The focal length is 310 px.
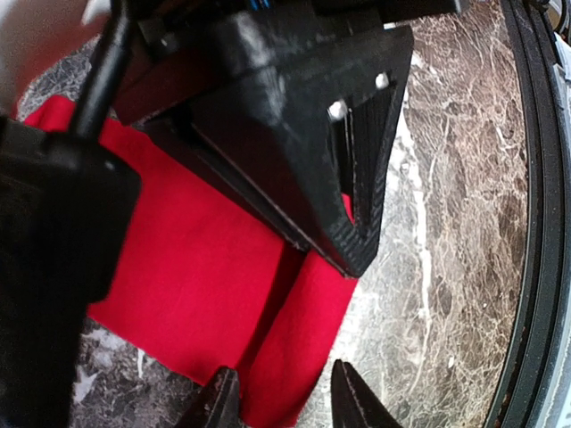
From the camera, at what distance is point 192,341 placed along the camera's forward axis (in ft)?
0.35

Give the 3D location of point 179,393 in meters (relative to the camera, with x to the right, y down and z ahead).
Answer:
(-0.040, 0.072, 0.105)

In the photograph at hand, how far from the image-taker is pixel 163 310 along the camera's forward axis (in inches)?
4.19

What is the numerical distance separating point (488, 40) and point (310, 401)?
258mm

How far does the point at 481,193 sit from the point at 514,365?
0.10 metres

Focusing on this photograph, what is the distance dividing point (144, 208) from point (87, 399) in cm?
9.0

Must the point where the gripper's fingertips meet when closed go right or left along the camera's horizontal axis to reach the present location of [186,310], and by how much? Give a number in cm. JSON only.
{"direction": "left", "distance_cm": 3.6}

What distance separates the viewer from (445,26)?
15.9cm

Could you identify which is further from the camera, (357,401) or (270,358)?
(270,358)

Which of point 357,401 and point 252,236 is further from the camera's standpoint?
point 252,236

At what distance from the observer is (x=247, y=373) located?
0.10 meters

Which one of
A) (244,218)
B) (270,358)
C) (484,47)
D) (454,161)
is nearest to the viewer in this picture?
(270,358)

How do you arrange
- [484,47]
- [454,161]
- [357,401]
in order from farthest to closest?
[484,47], [454,161], [357,401]

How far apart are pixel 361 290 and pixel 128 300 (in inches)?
3.68

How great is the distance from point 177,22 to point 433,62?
0.522 ft

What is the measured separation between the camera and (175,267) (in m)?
0.11

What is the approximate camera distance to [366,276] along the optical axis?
0.403 feet

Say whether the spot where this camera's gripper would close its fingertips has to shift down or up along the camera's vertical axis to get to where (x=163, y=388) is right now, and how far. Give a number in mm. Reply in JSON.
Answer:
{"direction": "down", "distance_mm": 18}

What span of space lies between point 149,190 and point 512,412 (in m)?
0.23

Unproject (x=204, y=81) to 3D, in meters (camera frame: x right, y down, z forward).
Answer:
(-0.012, -0.021, 0.044)

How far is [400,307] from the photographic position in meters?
0.12

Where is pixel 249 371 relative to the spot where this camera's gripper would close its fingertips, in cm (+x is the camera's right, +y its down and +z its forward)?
(-1.3, 0.5, 1.1)

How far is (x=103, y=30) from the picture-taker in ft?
0.14

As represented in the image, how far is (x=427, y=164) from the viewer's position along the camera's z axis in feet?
0.45

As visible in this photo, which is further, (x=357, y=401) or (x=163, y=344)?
(x=163, y=344)

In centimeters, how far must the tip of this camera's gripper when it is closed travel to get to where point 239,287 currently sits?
3.5

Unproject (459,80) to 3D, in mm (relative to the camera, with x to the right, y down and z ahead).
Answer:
(109, -81, 150)
